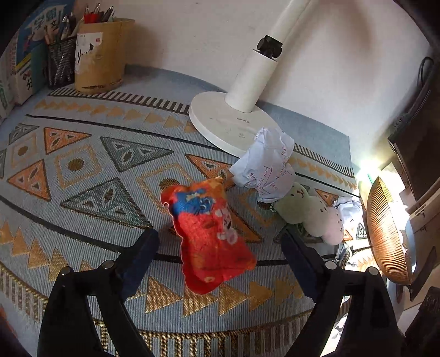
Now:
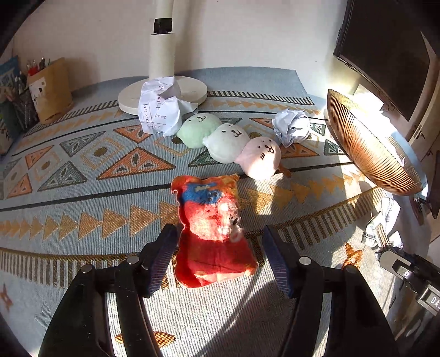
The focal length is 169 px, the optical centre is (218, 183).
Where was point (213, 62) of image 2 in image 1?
[288, 103]
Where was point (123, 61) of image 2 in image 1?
[199, 58]
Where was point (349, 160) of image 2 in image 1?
[368, 244]
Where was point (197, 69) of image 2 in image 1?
[270, 103]
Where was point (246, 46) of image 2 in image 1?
[323, 100]
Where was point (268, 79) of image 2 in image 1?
[327, 140]
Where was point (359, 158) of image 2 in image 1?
[379, 250]
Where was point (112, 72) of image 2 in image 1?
[181, 64]
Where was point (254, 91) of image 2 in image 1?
[315, 151]
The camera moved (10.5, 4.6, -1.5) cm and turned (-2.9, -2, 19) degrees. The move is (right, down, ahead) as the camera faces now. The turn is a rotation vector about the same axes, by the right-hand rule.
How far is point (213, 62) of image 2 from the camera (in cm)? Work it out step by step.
Same point in image 1: (288, 103)
Lens distortion: too large to triangulate
Estimated depth ≈ 31.4 cm
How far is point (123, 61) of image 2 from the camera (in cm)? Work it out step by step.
Same point in image 1: (199, 58)
Lens distortion: too large to triangulate
Estimated depth ≈ 25.1 cm
